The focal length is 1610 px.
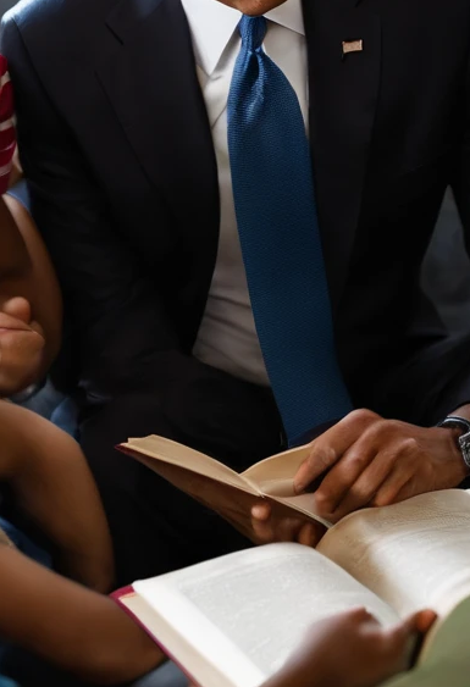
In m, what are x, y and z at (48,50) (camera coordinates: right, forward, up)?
(-0.24, 2.02, 0.37)

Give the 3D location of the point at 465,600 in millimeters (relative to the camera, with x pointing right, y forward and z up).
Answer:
(174, 1244, -194)

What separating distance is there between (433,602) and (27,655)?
1.41 feet

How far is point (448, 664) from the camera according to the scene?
1228 mm

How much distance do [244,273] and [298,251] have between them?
4.0 inches

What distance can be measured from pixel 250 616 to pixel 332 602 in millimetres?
67

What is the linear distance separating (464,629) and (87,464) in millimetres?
682

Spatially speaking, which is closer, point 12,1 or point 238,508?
point 238,508

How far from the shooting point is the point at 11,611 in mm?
1375

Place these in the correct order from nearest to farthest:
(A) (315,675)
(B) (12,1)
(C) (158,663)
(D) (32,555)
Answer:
(A) (315,675) < (C) (158,663) < (D) (32,555) < (B) (12,1)

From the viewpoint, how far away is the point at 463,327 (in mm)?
2378

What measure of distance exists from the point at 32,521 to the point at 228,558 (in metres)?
0.41

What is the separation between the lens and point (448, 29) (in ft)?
6.47

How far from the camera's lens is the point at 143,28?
2.00 m

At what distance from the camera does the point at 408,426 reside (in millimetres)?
1681

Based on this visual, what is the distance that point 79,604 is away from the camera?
1400mm

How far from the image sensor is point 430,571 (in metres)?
1.33

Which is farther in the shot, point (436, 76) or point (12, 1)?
point (12, 1)

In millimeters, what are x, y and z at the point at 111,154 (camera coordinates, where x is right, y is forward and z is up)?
(-155, 2012, 237)

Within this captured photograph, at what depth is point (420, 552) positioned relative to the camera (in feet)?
4.50

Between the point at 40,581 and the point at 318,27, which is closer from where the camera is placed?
the point at 40,581

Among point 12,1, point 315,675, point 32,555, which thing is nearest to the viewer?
point 315,675

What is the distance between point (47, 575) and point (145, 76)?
0.79m
